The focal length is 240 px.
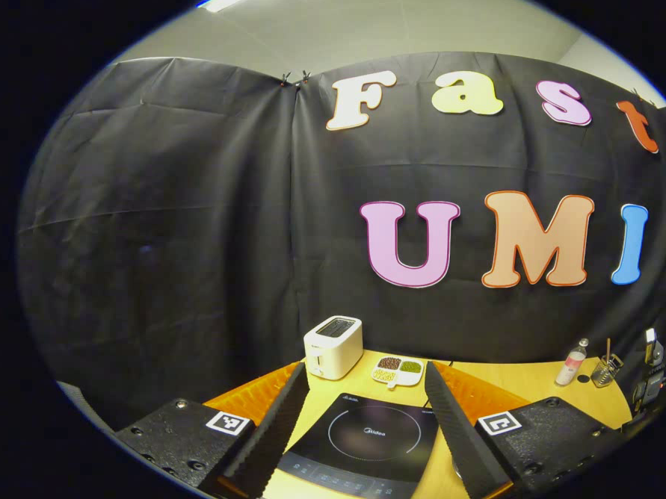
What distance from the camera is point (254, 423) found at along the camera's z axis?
73mm

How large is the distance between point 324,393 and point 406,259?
0.524m

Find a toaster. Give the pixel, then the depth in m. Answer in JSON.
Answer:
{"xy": [333, 347], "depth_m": 0.611}

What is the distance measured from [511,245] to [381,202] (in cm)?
41.7

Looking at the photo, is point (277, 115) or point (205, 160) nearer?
point (205, 160)

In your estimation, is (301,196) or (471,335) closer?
(471,335)

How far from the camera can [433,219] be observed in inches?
25.00

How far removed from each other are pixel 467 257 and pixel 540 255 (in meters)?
0.223

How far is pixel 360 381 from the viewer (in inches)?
24.58

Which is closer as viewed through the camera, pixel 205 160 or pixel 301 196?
pixel 205 160

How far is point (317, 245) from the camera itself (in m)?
0.870

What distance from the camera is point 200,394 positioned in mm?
609

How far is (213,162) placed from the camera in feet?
2.316

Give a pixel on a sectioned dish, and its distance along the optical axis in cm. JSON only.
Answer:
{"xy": [398, 371], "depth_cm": 64.6}

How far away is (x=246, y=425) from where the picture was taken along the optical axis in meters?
0.066

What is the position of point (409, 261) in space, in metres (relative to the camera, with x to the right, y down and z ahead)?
(0.231, 0.039, 0.699)

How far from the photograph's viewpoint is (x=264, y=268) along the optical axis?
0.852 metres

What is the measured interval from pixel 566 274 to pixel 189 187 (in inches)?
46.70

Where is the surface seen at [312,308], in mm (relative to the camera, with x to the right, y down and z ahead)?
(-83, 262, 909)
